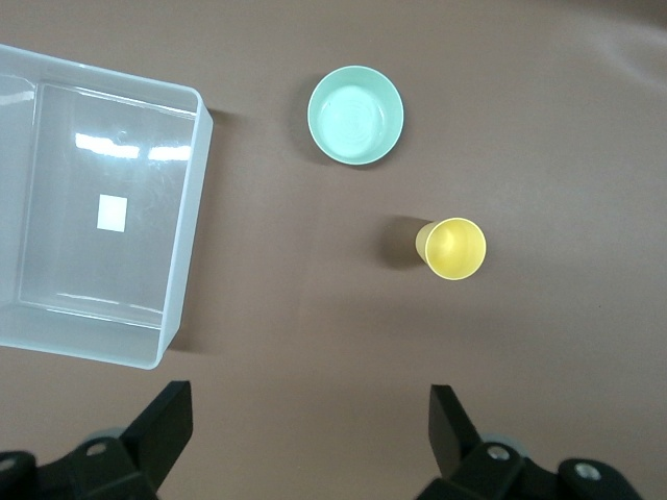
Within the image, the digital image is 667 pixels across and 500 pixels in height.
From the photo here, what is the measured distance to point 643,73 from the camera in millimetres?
568

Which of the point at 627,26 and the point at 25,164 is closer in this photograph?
the point at 25,164

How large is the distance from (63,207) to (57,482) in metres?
0.534

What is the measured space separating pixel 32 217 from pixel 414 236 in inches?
20.20

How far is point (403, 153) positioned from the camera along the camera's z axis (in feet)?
1.824

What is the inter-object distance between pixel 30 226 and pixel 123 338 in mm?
193

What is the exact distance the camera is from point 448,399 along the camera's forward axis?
0.134 meters

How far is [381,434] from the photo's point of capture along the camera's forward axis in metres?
0.607

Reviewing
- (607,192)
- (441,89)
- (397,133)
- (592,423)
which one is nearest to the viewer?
(397,133)

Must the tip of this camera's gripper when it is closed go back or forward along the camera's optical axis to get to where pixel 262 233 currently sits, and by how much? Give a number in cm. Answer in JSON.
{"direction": "forward", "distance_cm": 39.1}

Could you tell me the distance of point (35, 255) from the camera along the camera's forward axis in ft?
1.756

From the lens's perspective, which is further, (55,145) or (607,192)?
(607,192)

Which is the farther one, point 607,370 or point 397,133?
point 607,370

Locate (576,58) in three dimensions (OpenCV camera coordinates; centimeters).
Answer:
(33.5, -27.3, 55.8)

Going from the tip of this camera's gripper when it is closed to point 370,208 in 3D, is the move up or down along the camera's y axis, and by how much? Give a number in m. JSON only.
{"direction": "up", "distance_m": 0.126}

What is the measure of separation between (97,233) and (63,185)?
75 mm

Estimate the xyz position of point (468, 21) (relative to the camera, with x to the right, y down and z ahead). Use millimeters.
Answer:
(178, -315, 540)

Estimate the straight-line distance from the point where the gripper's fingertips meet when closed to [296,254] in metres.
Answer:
0.405

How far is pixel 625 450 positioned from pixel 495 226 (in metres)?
0.431

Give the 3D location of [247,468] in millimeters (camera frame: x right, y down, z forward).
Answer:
(-133, 319, 599)

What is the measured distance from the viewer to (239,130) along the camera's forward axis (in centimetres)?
53.6

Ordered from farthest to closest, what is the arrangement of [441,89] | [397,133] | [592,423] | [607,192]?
[592,423], [607,192], [441,89], [397,133]

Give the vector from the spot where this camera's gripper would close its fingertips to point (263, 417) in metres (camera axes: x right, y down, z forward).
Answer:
(-0.098, 0.176, 0.425)

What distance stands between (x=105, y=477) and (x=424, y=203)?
1.713 ft

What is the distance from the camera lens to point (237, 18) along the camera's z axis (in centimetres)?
51.8

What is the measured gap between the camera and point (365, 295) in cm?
57.6

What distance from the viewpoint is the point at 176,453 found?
0.139 metres
